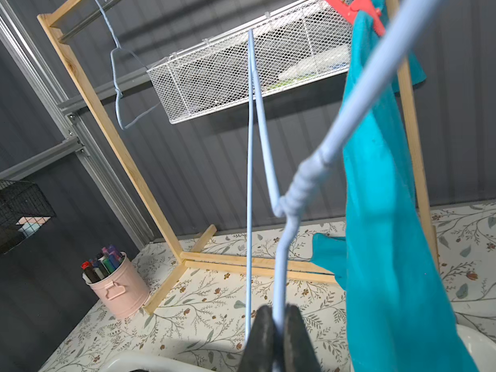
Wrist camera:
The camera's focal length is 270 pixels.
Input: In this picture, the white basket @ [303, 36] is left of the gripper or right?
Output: Right for the white basket @ [303, 36].
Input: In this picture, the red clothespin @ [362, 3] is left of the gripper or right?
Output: Right for the red clothespin @ [362, 3].
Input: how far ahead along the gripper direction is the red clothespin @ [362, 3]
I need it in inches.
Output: That'd be 5.2 in.
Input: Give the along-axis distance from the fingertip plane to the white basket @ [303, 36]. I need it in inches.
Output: About 16.6 in along the axis.
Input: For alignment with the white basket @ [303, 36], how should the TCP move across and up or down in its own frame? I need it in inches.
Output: It's 1.2 in right and 2.6 in up.
